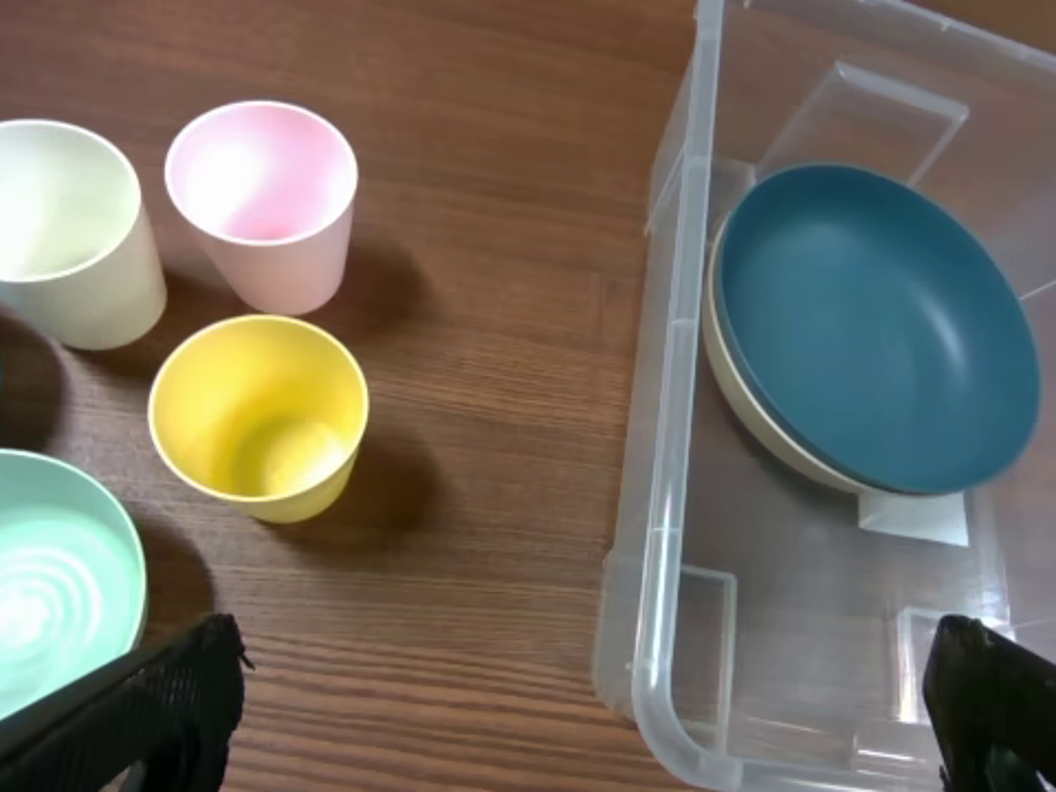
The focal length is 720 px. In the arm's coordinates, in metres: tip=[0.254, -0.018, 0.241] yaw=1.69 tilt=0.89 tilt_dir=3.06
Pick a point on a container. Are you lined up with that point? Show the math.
Container: pixel (779, 584)
Where the gripper would land if it went straight down: (450, 690)
Offset right in the picture ≈ 0.170 m
Offset up in the picture ≈ 0.055 m
Picture right, in the arm's axes = (cos(yaw), sin(yaw)) = (cos(1.69), sin(1.69)) = (-0.119, 0.993)
Picture up, in the arm's axes = (-sin(yaw), cos(yaw)) = (-0.993, -0.119)
Move = offset right * picture right + offset up * picture up = 0.170 * (-0.119, 0.993) + 0.055 * (-0.993, -0.119) = (-0.075, 0.162) m
Goal = tip + move = (0.254, -0.018) + (-0.075, 0.162) = (0.179, 0.144) m
Distance to move = sqrt((-0.075)^2 + 0.162^2) = 0.179 m
Lined up (within 0.02 m)? 0.179 >= 0.02, so no
